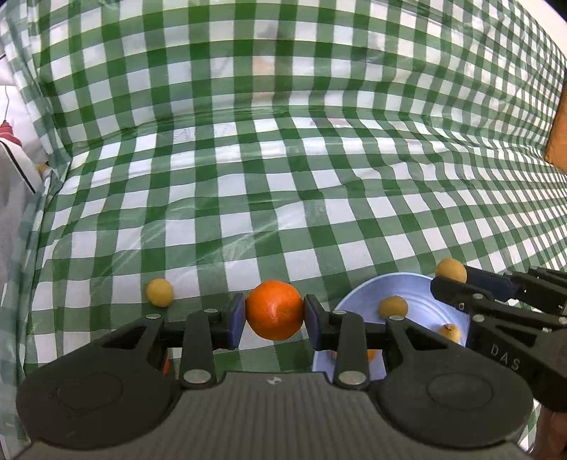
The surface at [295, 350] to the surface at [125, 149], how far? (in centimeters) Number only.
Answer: 34.4
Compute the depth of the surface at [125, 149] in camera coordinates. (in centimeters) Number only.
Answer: 32.7
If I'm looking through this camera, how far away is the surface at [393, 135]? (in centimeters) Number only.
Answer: 39.1
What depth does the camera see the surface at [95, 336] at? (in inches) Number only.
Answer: 7.8
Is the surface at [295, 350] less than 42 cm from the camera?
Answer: yes
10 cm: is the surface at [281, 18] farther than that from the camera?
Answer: yes
